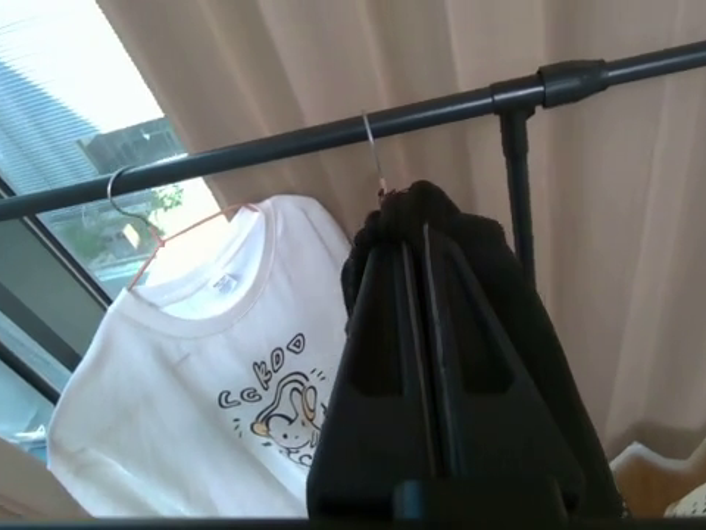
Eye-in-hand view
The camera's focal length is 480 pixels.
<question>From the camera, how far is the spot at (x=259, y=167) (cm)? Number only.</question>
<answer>66.0</answer>
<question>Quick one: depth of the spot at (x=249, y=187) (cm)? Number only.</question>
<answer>67.9</answer>
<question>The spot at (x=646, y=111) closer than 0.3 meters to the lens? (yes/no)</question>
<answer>no</answer>
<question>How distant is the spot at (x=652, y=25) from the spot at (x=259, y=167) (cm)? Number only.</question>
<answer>51.6</answer>
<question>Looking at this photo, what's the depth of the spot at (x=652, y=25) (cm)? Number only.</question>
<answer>54.3</answer>
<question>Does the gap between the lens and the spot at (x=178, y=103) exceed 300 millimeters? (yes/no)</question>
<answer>yes</answer>
